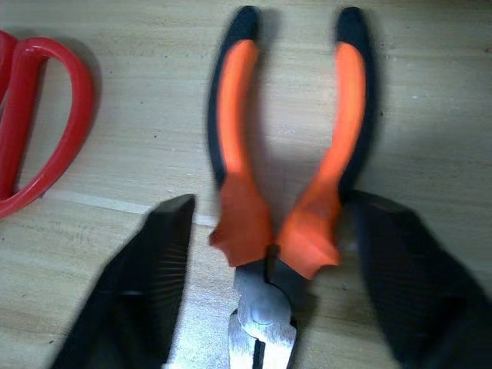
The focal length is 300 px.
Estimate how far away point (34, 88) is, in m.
0.141
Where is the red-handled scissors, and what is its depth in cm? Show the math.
Pixel: (23, 57)
Edges: (46, 38), (46, 189)
Size in pixels = 189 - 38 = 151 px
Actual size ≈ 6.8 cm
Depth = focal length · actual size / size in pixels = 300 · 6.8 / 151 = 13.5 cm
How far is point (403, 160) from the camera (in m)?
0.102
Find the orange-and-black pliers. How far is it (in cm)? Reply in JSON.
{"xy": [262, 324], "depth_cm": 9.2}
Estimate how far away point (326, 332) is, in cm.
10.0
